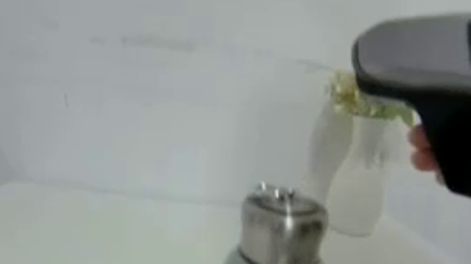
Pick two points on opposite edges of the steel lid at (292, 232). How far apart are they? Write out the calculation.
True size ≈ 4.4 cm
Endpoints: (241, 220), (321, 240)
Size in the image = √((321 - 241)² + (240 - 220)²) = 82 px
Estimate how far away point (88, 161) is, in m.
0.458
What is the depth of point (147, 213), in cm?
43.6
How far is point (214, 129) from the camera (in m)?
0.491
